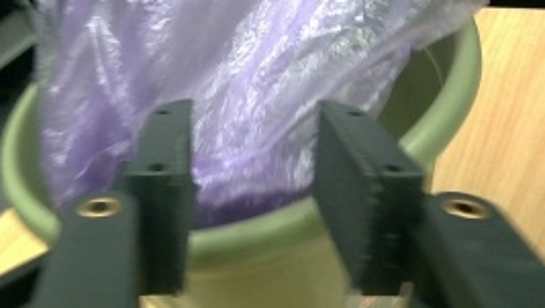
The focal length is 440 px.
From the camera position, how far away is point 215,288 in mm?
161

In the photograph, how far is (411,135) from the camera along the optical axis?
0.14 m

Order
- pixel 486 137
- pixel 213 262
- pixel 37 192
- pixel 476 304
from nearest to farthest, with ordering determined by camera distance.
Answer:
pixel 476 304
pixel 213 262
pixel 37 192
pixel 486 137

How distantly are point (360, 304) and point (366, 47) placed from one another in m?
0.12

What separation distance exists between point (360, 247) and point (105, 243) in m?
0.04

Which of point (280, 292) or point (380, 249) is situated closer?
point (380, 249)

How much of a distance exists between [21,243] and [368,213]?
44.3 centimetres

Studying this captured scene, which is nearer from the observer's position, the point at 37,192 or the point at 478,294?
the point at 478,294

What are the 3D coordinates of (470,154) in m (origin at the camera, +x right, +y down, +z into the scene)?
(0.160, -0.001, 0.384)

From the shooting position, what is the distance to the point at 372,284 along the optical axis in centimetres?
8.5

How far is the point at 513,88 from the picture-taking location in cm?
42.4

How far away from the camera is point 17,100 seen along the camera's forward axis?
1.97 metres

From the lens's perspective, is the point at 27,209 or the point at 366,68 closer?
the point at 366,68

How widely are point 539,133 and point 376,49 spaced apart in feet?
1.02

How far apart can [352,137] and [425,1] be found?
0.226 ft

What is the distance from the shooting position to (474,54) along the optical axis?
6.32 inches

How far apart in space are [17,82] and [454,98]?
229.7 cm

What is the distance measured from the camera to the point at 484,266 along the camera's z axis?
0.07 m

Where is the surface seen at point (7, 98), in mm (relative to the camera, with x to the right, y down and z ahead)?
(-1270, -262, 1974)

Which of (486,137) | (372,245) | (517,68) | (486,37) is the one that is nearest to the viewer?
(372,245)

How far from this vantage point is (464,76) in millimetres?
152

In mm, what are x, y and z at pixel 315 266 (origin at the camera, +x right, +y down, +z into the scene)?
(15, 40, 164)

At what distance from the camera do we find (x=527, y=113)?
40.0 cm
